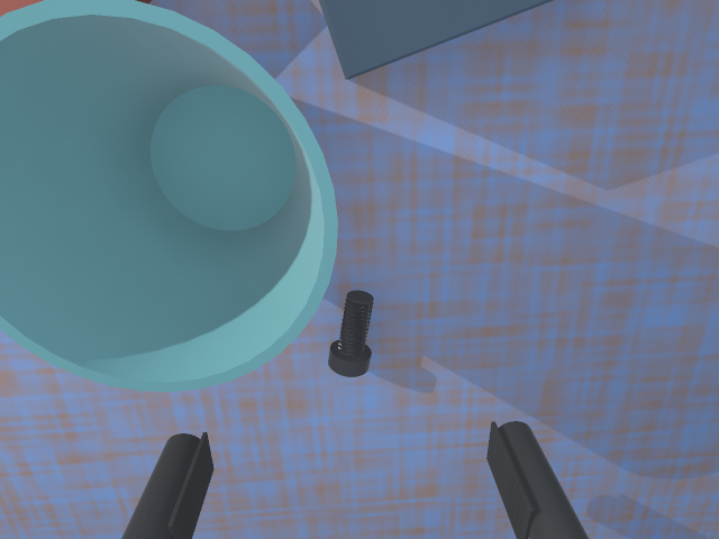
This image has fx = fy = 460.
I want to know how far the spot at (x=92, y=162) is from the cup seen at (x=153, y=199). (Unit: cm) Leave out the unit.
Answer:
3.1
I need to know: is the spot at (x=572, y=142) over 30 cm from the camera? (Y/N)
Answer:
N.
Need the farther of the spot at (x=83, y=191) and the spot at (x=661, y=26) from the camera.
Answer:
spot at (x=661, y=26)
